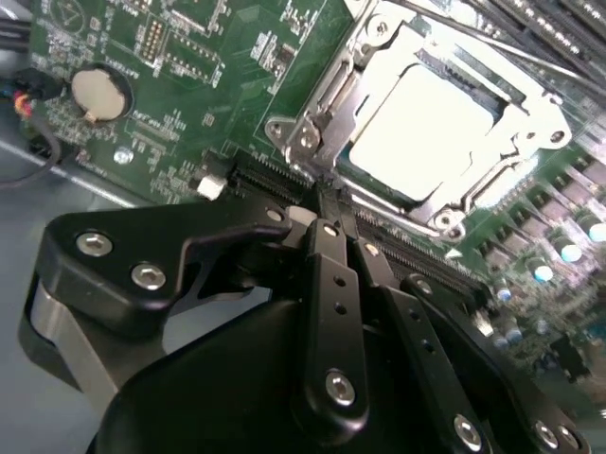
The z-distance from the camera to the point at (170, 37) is 135mm.
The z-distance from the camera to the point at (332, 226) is 123mm.
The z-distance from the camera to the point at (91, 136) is 160mm.
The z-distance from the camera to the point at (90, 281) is 64mm.
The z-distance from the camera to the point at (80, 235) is 71mm.
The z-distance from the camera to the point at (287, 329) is 80mm.
